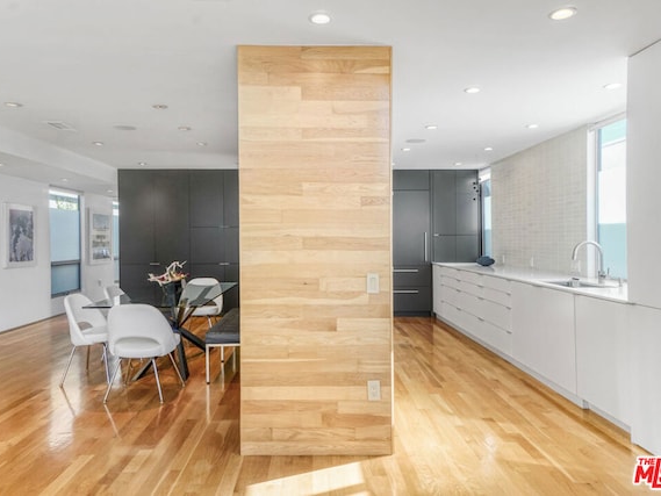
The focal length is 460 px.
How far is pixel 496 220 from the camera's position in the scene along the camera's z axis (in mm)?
7089

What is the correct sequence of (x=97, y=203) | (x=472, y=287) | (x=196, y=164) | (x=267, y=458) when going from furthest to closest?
(x=97, y=203), (x=196, y=164), (x=472, y=287), (x=267, y=458)

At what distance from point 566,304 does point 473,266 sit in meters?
3.12

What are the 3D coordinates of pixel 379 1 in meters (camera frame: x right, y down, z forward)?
(0.25, -1.24, 2.32)

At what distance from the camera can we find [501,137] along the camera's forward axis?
5412mm

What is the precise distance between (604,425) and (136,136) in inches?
208

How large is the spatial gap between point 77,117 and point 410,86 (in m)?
3.19

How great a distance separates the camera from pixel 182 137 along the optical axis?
5423 mm

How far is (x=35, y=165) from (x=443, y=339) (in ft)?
18.5

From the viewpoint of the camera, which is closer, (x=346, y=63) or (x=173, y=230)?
(x=346, y=63)

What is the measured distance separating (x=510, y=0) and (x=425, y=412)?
2.75 metres

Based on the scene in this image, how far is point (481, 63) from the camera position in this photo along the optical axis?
3.17m

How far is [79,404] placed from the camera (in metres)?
3.63

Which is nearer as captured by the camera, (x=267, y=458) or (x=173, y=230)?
(x=267, y=458)

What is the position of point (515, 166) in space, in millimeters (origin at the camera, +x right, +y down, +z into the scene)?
(2558, -1129, 6445)

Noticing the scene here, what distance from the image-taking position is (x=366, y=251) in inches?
112

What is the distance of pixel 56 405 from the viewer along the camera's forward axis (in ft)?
11.8

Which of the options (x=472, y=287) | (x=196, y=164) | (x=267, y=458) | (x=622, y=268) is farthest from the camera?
(x=196, y=164)

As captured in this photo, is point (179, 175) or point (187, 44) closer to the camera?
point (187, 44)

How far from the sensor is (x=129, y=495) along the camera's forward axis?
92.0 inches

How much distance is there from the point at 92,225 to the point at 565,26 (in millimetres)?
8707

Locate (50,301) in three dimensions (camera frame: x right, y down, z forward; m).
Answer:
(-4.69, 0.89, 7.56)

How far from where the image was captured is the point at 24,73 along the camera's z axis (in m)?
3.22
